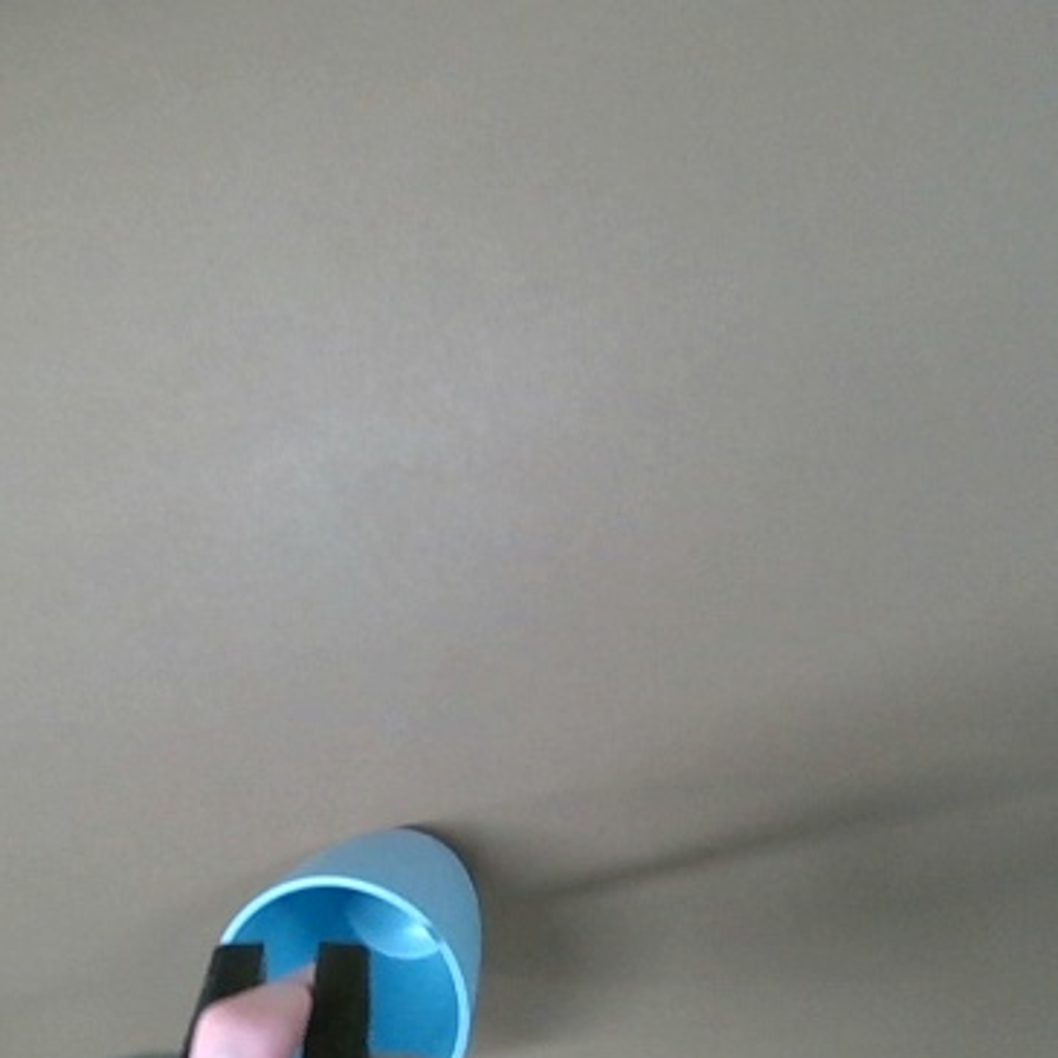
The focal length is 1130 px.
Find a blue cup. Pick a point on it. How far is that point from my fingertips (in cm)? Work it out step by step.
Where the fingertips would meet: pixel (295, 1015), depth ≈ 16.4 cm
Blue cup: pixel (392, 891), depth ≈ 31.7 cm
Ahead = object depth − fingertip depth = 31.7 − 16.4 = 15.3 cm
Right of the fingertips ≈ 1.7 cm
Down from the fingertips ≈ 2.1 cm
Total distance = √(ahead² + right² + down²) = √(15.3² + 1.7² + 2.1²) = 15.5 cm
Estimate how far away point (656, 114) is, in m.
0.386
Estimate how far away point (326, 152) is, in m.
0.413
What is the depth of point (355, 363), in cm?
41.8
